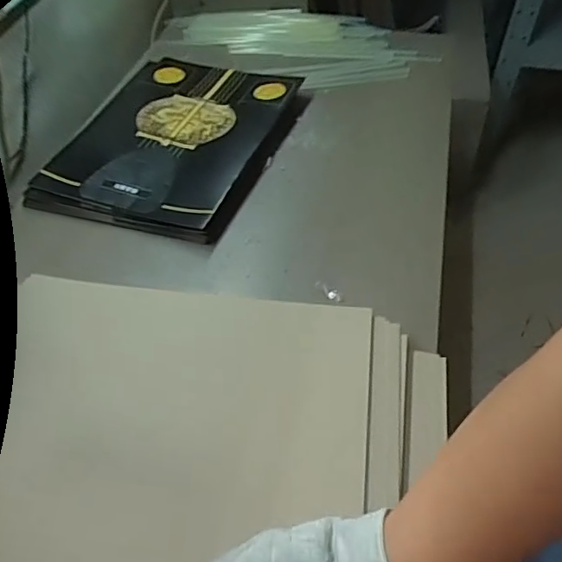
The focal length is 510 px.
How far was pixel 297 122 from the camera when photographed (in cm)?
84.4

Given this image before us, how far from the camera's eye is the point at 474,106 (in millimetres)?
1463

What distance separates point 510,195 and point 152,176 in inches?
61.84

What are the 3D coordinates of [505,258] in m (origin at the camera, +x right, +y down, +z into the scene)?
(0.849, -0.083, 1.936)

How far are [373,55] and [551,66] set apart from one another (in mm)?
1063

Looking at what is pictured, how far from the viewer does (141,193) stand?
2.346ft

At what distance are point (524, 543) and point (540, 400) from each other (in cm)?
9.4

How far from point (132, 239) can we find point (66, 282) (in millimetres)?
127

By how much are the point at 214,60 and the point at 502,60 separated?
107.8 cm

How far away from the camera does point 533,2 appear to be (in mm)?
1577

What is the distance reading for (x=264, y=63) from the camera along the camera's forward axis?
103.4 centimetres

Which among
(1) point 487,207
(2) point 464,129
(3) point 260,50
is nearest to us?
(3) point 260,50

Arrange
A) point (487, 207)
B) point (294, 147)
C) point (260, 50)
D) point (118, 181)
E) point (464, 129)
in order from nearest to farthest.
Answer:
point (118, 181) < point (294, 147) < point (260, 50) < point (464, 129) < point (487, 207)

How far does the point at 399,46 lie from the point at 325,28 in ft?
0.511

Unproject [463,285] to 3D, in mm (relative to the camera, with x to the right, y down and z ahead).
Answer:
(661, 17, 1859)

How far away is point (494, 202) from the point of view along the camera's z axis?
1.903 meters

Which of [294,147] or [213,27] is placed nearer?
[294,147]

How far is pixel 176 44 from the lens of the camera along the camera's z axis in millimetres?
1082

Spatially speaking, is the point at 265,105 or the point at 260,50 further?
the point at 260,50

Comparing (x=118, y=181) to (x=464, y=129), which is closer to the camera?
(x=118, y=181)

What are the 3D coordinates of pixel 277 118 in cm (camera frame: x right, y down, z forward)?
(-0.5, -26.4, 82.9)

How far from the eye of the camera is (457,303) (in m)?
1.724

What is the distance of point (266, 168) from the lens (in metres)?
0.789
